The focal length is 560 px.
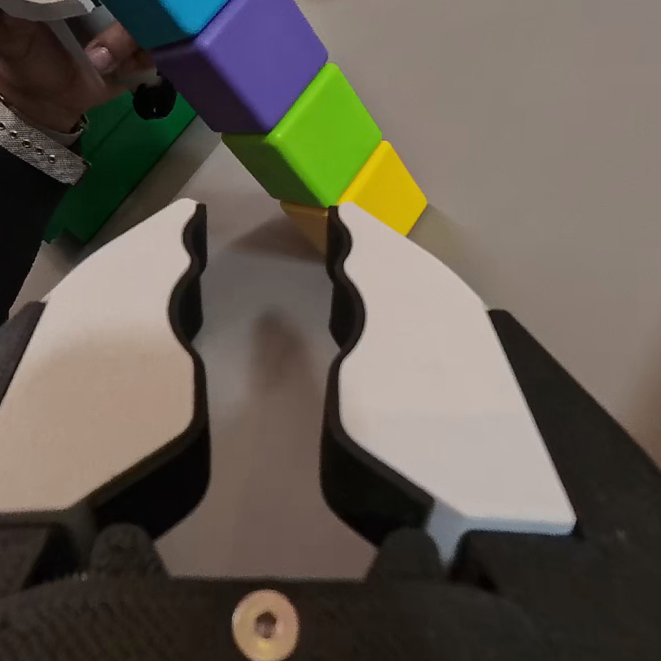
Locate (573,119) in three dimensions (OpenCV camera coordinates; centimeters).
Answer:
(10.0, -9.0, 23.6)

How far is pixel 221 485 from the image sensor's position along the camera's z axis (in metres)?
0.24

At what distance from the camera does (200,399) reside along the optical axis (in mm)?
79

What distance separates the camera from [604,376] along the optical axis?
0.18 m

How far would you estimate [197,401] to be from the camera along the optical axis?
7.8cm

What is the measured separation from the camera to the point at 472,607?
0.194ft

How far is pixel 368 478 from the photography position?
75mm

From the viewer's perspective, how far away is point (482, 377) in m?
0.09

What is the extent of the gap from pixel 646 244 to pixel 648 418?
0.06 meters

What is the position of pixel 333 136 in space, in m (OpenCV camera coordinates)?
(0.000, -0.074, 0.203)

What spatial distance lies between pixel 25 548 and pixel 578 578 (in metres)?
0.06

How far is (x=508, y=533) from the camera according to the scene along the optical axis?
0.230 feet

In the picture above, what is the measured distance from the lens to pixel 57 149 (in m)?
0.30

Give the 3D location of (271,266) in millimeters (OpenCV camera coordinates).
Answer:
(-35, -37, 300)
